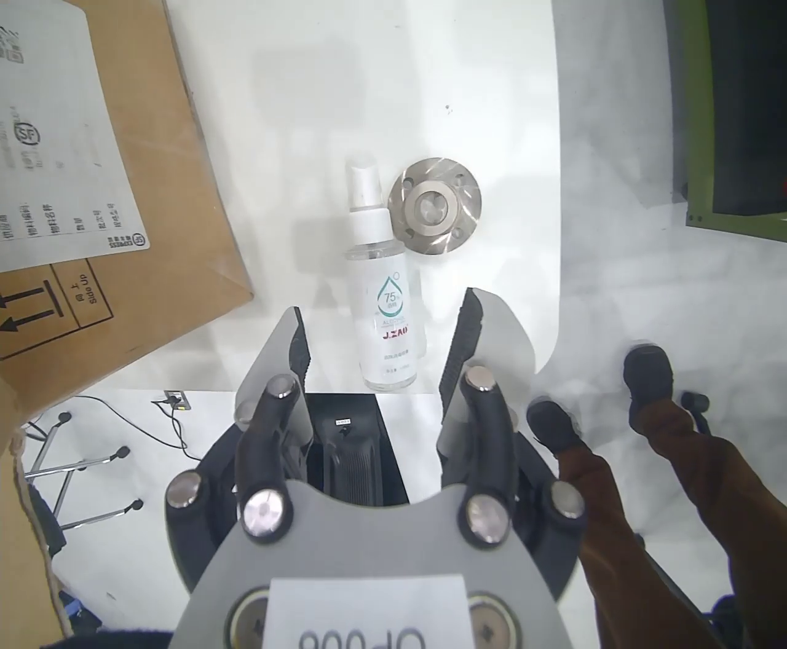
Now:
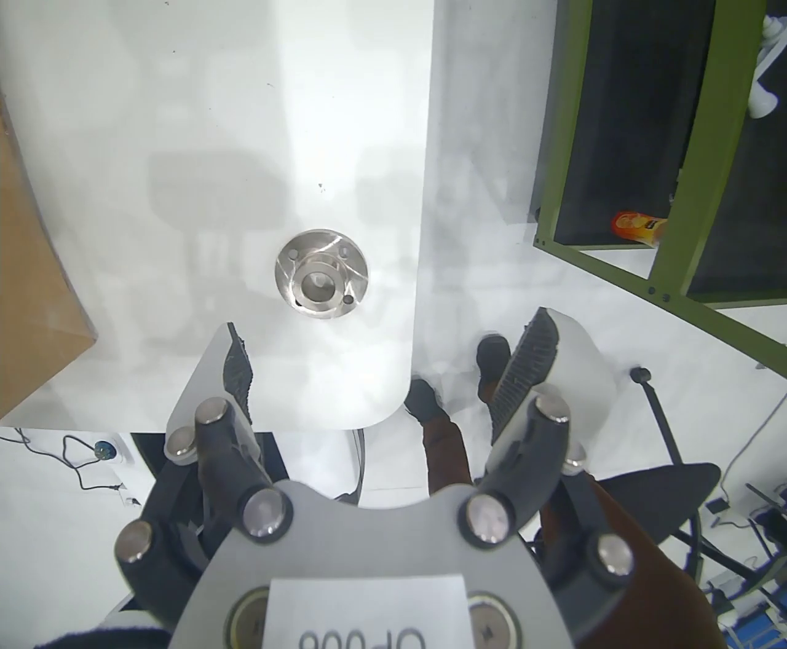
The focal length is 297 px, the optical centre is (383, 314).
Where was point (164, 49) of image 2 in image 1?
[307, 21]
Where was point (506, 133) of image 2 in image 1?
[629, 106]
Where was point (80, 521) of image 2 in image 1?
hidden
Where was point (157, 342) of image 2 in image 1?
[301, 296]
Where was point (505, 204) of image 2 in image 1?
[640, 185]
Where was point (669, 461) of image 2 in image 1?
out of view
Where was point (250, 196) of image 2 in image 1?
[380, 134]
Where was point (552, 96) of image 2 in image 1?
[677, 58]
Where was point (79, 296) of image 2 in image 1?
[243, 258]
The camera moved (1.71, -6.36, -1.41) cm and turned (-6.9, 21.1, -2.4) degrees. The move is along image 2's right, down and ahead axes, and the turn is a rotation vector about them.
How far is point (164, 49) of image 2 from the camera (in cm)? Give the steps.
Same point in image 1: (307, 21)
Lens distortion: too large to triangulate
Depth by eye ~ 12.9 cm
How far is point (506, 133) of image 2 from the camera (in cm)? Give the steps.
Same point in image 1: (629, 106)
Lens distortion: too large to triangulate
Depth by eye ~ 68.2 cm
